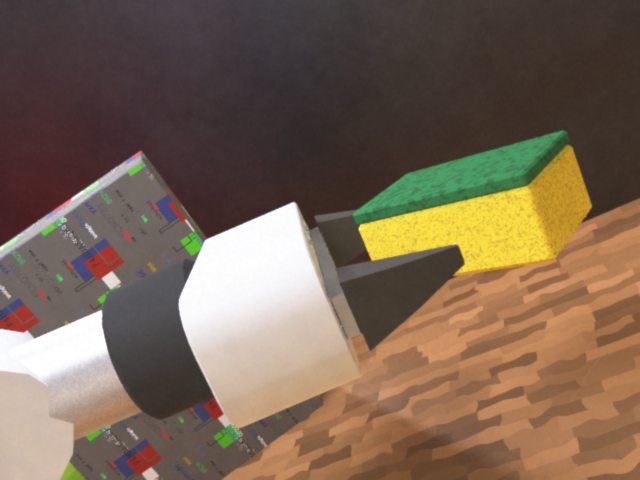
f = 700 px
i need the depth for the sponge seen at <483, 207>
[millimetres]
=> 280 mm
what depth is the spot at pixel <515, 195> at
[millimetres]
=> 270 mm
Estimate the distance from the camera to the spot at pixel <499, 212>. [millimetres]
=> 277 mm
